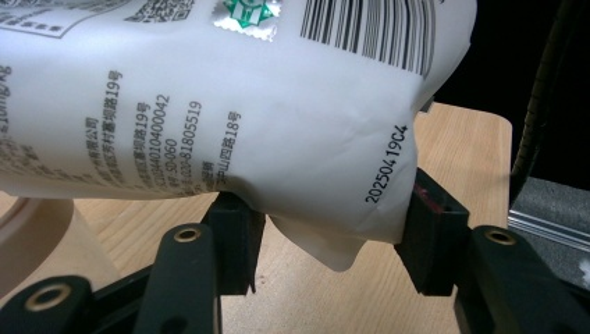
closer one (the spot at (322, 316), the bag at (209, 105)):
The bag at (209, 105).
estimated depth of the spot at (306, 81):
2.7 inches.
the spot at (210, 95) depth from viewpoint:
2.6 inches.
distance from the spot at (210, 95) to the spot at (220, 71):
0.2 inches.
camera depth of the spot at (319, 156):
2.8 inches.
Euclidean the bag at (209, 105)–the spot at (319, 156):
1.1 inches.
spatial distance the spot at (96, 74) to the spot at (322, 316):
5.8 inches.
the spot at (194, 100) depth (from camera):
2.6 inches.
